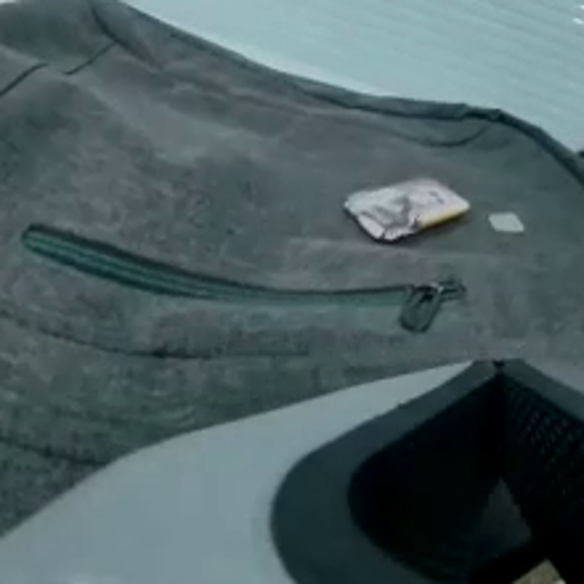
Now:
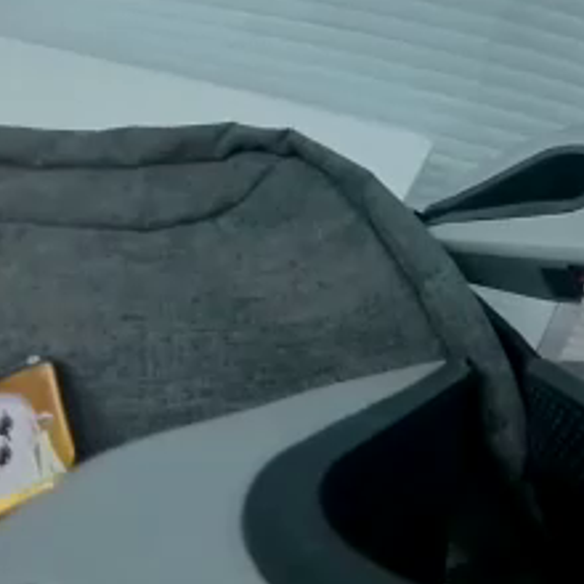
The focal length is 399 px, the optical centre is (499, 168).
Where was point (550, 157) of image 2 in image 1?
out of view
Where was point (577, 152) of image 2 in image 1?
out of view
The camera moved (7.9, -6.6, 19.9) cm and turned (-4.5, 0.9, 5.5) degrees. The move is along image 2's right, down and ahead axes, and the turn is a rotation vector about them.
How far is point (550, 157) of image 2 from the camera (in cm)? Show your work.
In image 1: out of view, so can't triangulate
Estimated depth ≈ 18.3 cm
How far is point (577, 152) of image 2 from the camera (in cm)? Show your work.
In image 1: out of view, so can't triangulate
Estimated depth ≈ 17.7 cm
